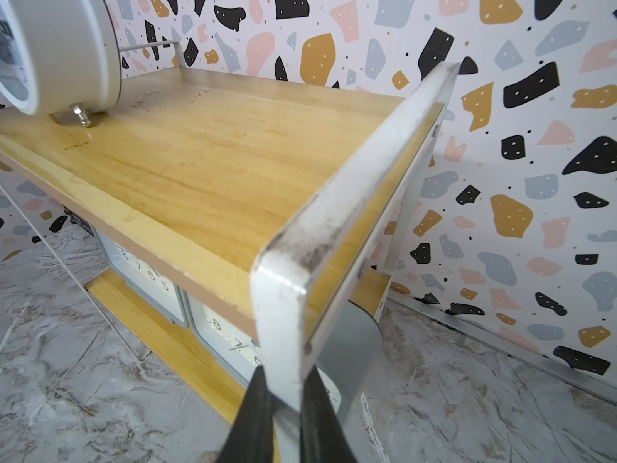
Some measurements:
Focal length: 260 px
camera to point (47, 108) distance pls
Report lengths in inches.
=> Close to 5.6 inches.
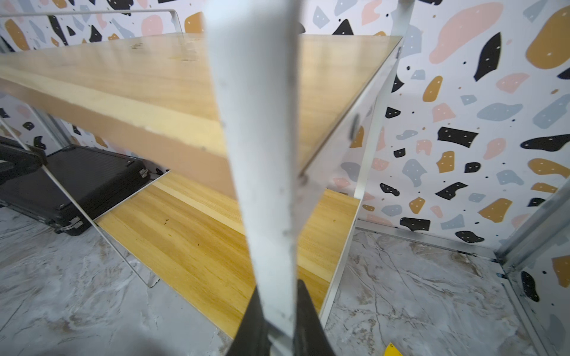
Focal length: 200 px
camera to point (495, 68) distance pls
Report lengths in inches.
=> Close to 10.4 inches.
